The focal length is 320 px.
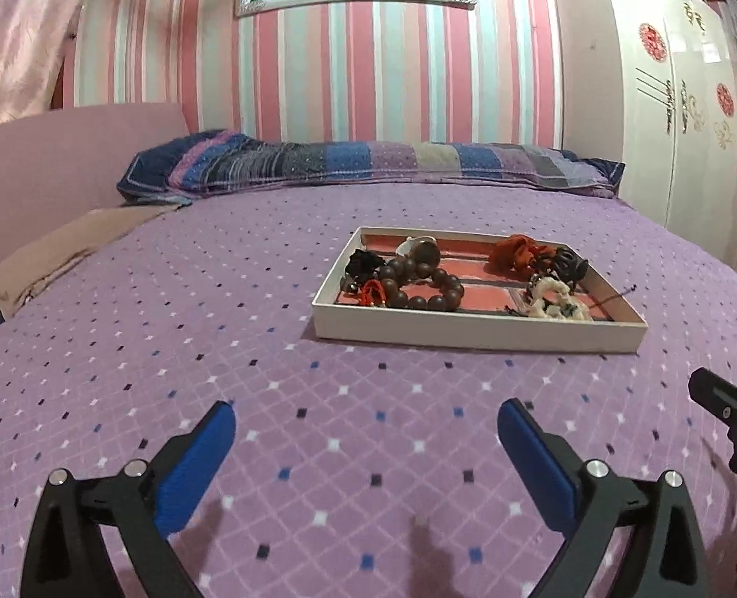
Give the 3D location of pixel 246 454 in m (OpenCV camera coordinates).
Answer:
(-0.075, 0.096, 0.171)

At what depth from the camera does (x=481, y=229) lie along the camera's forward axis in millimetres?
578

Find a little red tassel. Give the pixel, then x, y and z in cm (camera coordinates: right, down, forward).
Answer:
(373,293), at (0.5, -0.6, 32.6)

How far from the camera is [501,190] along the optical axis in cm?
99.6

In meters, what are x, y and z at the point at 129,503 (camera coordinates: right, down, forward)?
(-0.054, 0.046, 0.045)

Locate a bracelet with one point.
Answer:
[419, 284]

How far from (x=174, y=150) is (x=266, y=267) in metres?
1.257

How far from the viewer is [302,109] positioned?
153.9cm

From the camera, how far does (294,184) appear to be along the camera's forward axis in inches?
42.65

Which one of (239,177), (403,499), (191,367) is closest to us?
(403,499)

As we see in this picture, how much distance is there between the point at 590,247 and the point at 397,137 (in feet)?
4.509

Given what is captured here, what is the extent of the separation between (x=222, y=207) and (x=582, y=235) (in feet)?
3.120

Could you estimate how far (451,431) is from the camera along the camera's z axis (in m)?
0.189

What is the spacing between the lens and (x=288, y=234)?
22.84 inches

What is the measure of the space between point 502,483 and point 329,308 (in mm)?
189

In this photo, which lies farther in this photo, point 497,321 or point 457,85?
point 457,85

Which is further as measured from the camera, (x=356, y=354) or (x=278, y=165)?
(x=278, y=165)

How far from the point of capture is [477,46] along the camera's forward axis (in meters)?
1.303

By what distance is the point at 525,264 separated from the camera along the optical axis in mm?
379
